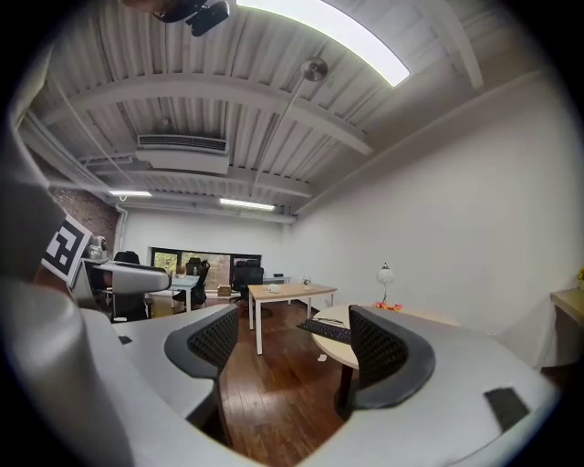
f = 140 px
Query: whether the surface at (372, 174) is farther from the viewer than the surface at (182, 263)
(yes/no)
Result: no
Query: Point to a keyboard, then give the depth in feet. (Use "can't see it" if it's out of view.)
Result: (323, 330), 2.4 ft
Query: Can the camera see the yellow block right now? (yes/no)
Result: no
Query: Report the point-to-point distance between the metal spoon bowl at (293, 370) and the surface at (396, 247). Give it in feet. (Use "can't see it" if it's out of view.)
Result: can't see it
